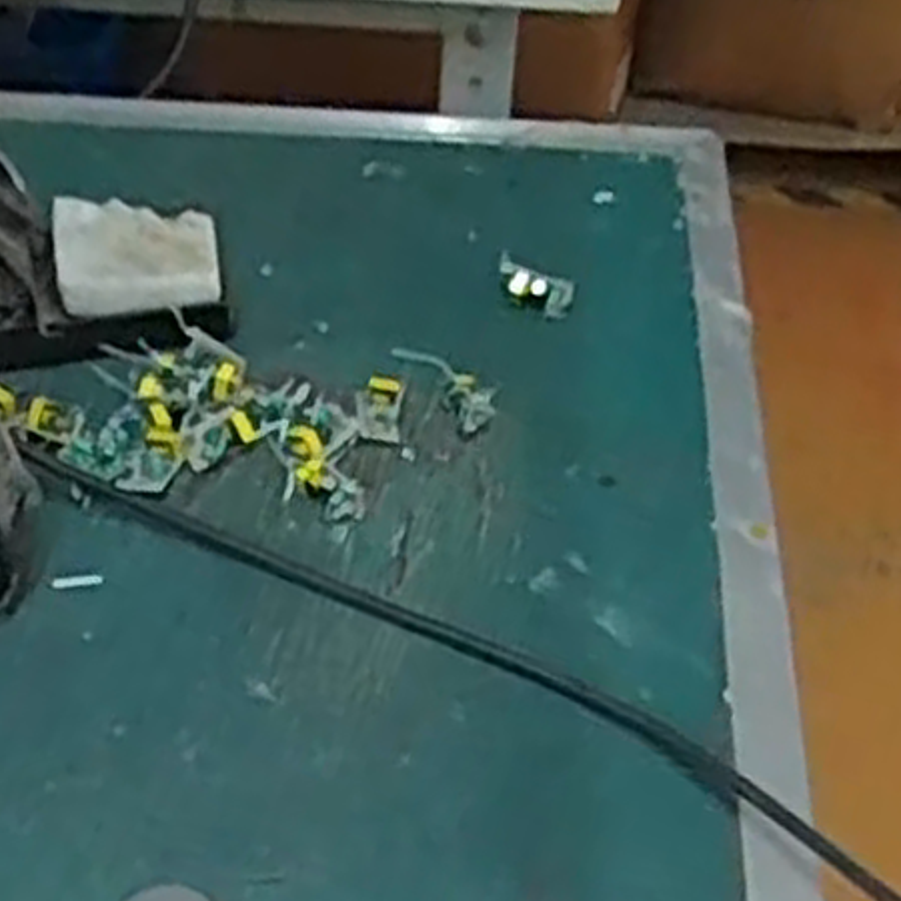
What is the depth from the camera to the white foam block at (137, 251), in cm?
57.0
